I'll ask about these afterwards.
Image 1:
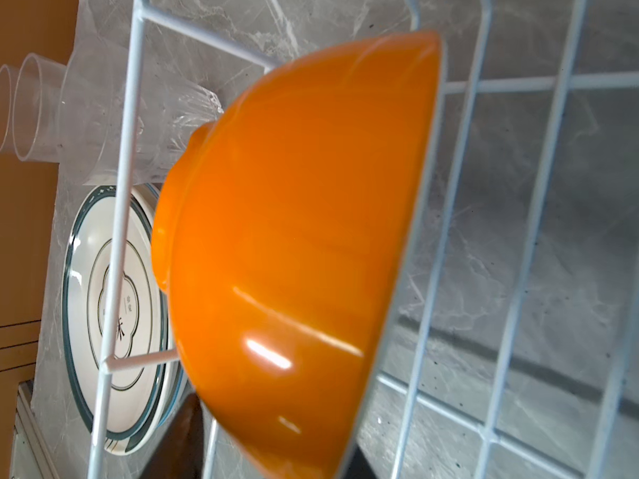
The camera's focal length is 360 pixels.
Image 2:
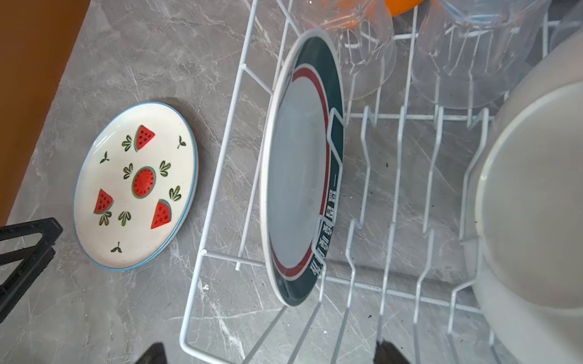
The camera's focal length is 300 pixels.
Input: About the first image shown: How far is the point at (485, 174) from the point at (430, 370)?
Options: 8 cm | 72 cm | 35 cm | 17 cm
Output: 8 cm
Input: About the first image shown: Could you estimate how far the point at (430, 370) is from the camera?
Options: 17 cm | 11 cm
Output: 17 cm
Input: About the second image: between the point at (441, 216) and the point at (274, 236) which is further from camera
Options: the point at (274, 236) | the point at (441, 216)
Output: the point at (441, 216)
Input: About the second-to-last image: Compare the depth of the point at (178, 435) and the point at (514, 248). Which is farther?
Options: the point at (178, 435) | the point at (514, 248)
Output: the point at (514, 248)
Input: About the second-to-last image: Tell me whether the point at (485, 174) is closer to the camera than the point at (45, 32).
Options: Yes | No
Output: Yes
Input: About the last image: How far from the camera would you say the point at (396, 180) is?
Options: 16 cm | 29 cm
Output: 29 cm
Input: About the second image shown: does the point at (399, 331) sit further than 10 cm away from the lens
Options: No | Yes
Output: Yes
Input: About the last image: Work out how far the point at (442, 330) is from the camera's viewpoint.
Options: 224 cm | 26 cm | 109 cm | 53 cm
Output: 26 cm
